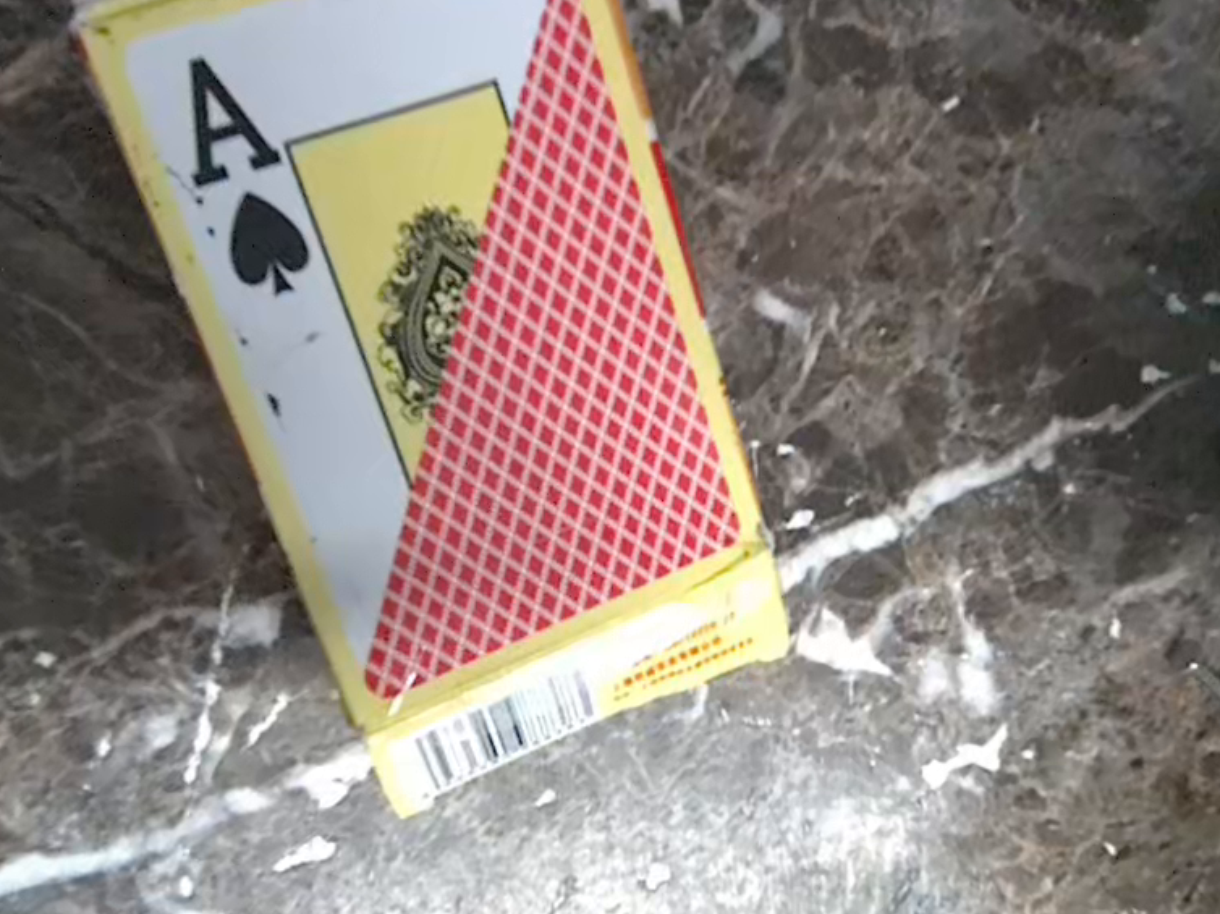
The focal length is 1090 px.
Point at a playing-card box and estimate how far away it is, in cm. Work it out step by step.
Location: (377, 96)
Edge pixels: (233, 411), (682, 231)
Apparent span = √((682 - 233)² + (411 - 231)²) = 484 px
Actual span ≈ 6.4 cm
Distance = focal length × actual span / apparent span = 1090 × 6.4 / 484 = 14.4 cm
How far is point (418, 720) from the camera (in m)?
0.15
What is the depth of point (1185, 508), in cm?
21.2
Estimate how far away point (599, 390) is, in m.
0.15
